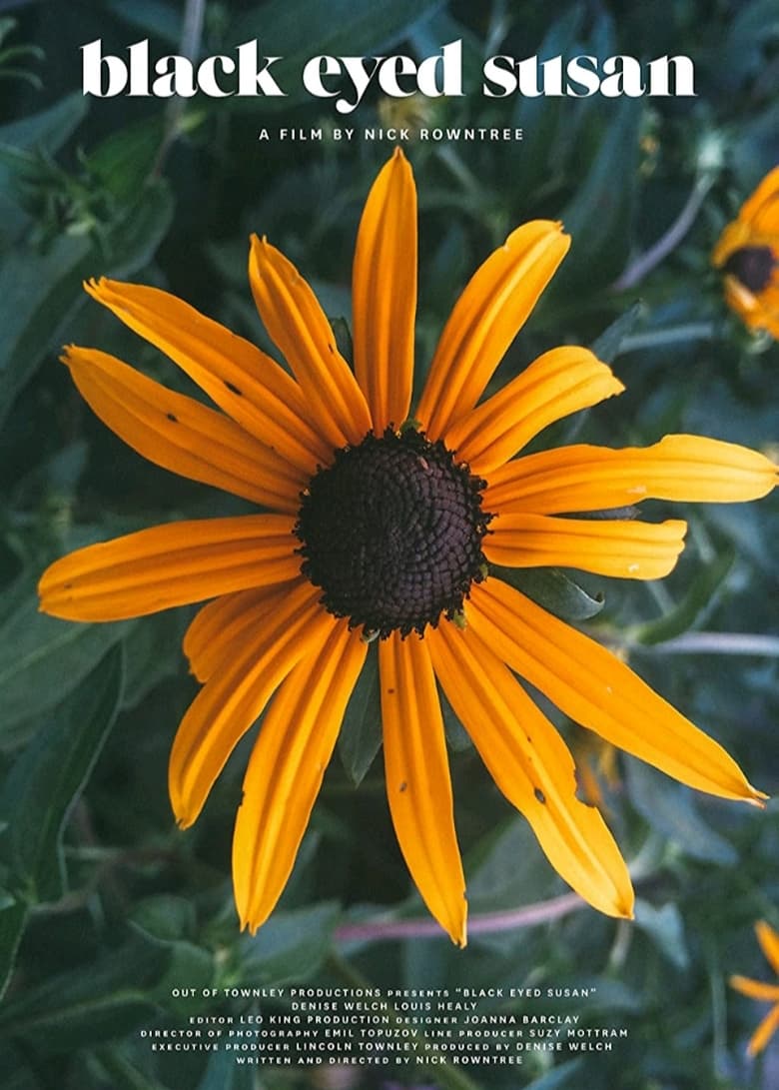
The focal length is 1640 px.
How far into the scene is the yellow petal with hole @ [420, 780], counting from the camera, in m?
0.145 m
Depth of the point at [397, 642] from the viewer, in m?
0.148 m
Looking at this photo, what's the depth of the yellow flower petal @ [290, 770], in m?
0.144 m
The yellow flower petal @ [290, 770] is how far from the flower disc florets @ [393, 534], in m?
0.023 m
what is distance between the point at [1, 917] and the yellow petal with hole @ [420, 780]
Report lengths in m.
0.041 m
